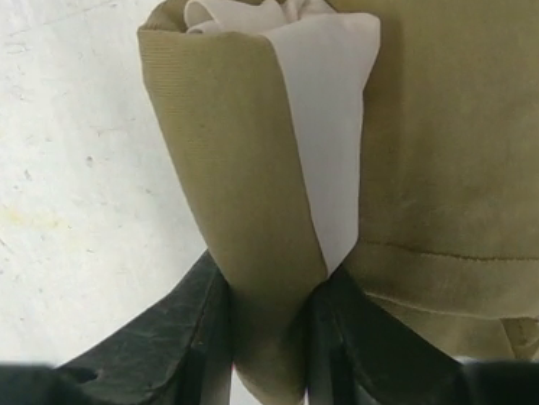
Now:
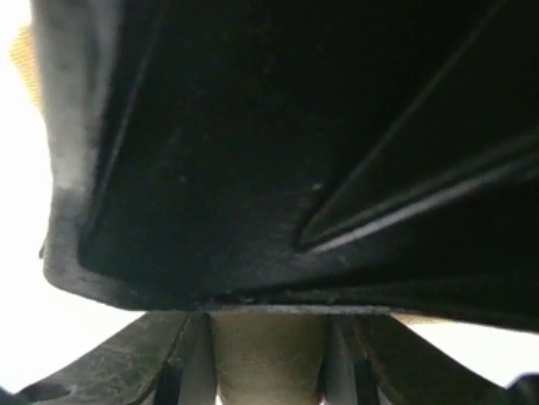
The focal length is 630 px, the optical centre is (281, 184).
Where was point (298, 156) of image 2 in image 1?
moved
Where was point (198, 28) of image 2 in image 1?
moved
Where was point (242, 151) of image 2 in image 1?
moved
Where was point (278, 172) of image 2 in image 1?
moved
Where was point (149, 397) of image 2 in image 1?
on the gripper
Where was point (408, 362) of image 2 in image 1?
on the gripper
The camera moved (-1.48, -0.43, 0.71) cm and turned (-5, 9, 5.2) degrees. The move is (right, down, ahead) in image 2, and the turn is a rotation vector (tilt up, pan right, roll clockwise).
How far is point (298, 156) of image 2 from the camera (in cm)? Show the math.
Match in image 1: it moved, so can't triangulate
Depth ≈ 5.2 cm
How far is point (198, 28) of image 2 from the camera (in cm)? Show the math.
Match in image 1: it moved, so can't triangulate
Depth ≈ 4.3 cm
